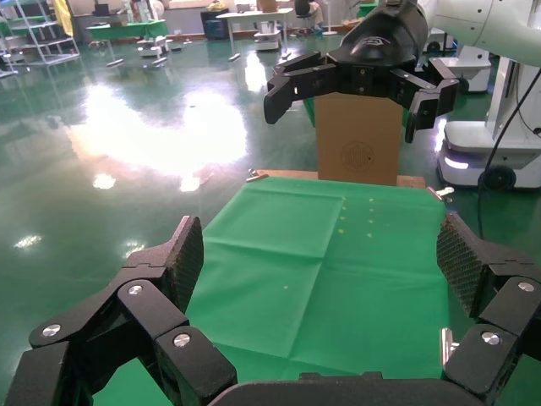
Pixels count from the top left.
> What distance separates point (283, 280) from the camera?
approx. 0.779 meters
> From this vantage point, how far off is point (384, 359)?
approx. 0.617 meters
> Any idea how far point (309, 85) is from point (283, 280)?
approx. 0.546 meters
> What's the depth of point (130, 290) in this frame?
approx. 0.110 meters
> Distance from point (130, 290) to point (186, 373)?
approx. 0.040 meters
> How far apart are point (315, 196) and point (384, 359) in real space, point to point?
approx. 0.526 meters
